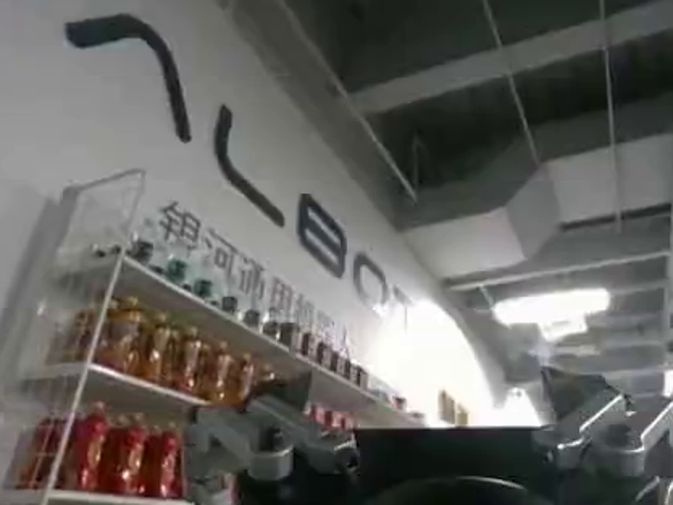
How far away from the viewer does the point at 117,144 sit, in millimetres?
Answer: About 244 millimetres.
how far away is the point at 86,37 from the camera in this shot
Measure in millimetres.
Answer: About 240 millimetres from the camera.
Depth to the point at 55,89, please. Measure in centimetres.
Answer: 22.3 centimetres.
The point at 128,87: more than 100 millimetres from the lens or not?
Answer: Yep.
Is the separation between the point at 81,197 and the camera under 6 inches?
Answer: Nope.
